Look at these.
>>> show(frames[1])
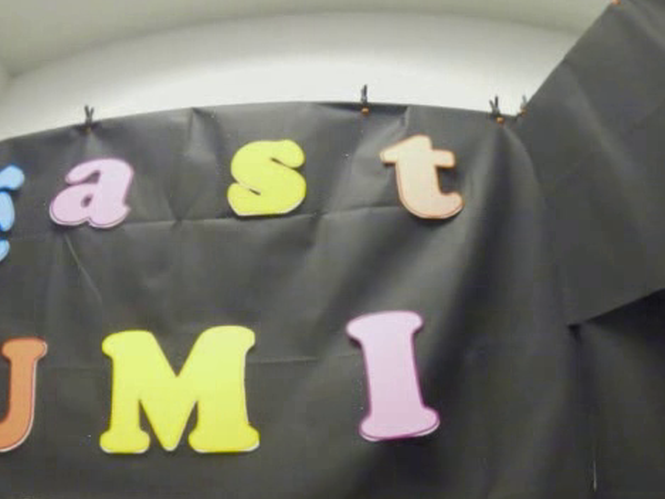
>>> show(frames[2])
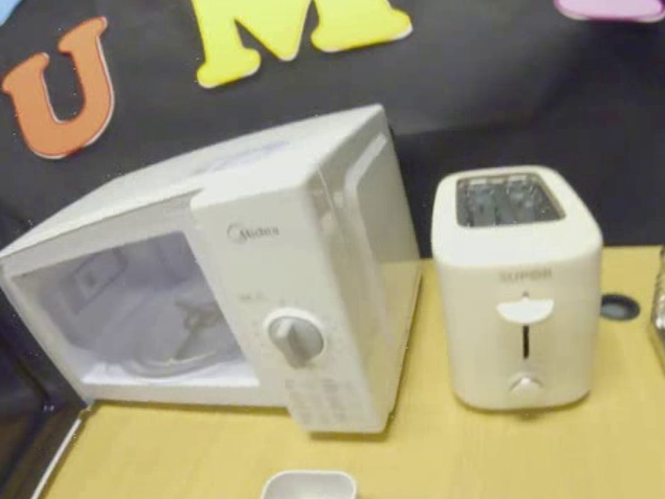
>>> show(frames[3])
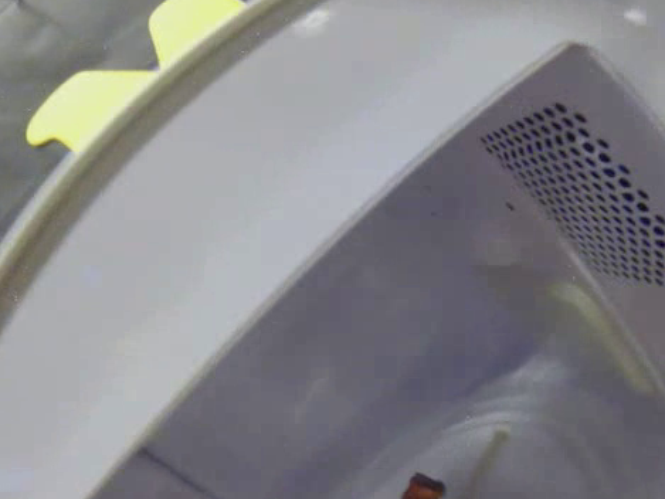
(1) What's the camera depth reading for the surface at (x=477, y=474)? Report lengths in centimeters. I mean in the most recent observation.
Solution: About 22.3 cm.
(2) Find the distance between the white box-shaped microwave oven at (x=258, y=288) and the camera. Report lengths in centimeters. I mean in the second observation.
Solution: About 30.1 cm.
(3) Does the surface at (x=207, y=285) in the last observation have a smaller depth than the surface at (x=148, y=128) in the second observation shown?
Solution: Yes.
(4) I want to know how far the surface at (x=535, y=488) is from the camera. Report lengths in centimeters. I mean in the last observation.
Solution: About 18.7 cm.
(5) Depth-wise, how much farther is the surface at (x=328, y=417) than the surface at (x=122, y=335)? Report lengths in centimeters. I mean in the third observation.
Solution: About 21.7 cm.
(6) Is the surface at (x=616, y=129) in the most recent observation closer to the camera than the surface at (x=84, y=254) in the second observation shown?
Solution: Yes.
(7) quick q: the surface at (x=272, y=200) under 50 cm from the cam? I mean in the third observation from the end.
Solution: No.
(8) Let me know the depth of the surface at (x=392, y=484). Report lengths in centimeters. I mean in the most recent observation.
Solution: About 26.3 cm.
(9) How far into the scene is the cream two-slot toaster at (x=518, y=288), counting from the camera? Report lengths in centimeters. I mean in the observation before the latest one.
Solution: About 30.4 cm.
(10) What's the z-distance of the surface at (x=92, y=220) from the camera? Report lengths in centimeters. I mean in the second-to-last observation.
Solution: About 34.9 cm.
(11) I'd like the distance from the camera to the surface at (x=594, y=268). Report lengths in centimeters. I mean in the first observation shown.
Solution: About 91.0 cm.
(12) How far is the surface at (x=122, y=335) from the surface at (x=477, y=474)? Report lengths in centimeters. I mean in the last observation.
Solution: About 23.9 cm.
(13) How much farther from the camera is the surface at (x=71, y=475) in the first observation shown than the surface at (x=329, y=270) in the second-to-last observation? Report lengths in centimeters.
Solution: 48.8 cm.
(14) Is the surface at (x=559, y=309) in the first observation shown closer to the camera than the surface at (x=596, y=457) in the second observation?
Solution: No.
